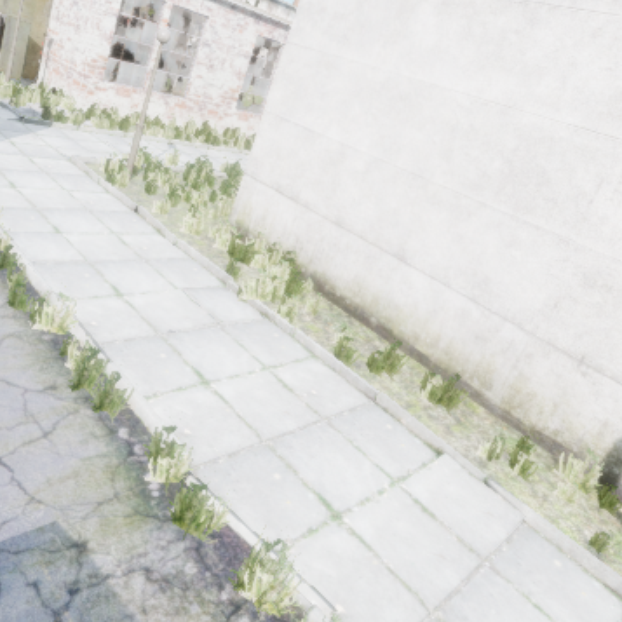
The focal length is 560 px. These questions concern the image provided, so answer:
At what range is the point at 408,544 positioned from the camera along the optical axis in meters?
5.55

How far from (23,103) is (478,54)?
43.5 feet

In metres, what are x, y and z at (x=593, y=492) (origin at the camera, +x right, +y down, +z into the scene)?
(3.29, 2.07, 7.65)

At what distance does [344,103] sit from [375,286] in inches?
125

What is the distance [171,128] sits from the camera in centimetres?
1786

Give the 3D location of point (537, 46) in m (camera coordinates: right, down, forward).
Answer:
(2.98, -3.56, 7.44)

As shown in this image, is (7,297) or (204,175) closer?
(7,297)

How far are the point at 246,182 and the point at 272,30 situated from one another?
13.8m

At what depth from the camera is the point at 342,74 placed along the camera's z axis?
931cm

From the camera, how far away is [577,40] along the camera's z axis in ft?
23.5

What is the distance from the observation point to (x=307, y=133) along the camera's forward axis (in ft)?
32.5

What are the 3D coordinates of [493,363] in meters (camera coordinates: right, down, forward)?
(2.47, 0.64, 8.41)

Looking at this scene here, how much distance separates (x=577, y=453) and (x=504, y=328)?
171 centimetres

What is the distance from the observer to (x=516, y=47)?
760 centimetres

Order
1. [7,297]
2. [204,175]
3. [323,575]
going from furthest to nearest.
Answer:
[204,175]
[7,297]
[323,575]

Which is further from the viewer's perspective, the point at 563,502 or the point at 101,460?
the point at 563,502

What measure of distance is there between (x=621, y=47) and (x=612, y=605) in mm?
5968

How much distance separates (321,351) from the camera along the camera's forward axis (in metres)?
7.96

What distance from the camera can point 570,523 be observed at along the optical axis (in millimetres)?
6869

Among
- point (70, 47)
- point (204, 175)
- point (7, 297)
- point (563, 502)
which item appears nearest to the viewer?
point (7, 297)

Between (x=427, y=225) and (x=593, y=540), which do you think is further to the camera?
(x=427, y=225)

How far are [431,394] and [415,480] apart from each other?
74.0 inches

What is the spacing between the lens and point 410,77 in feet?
28.1
